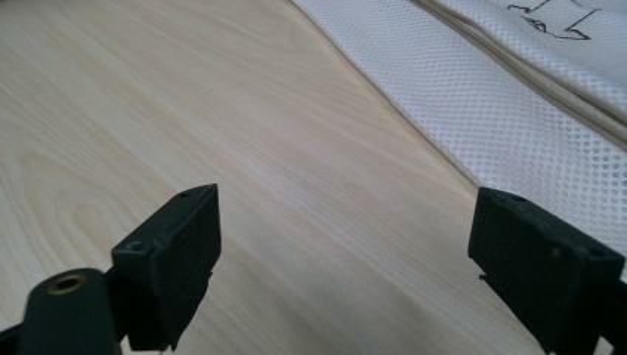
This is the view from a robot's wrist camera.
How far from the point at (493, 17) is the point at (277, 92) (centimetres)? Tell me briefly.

14.1cm

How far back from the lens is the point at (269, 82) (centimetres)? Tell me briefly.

Approximately 20.2cm.

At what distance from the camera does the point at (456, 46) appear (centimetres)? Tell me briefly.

19.5cm from the camera.

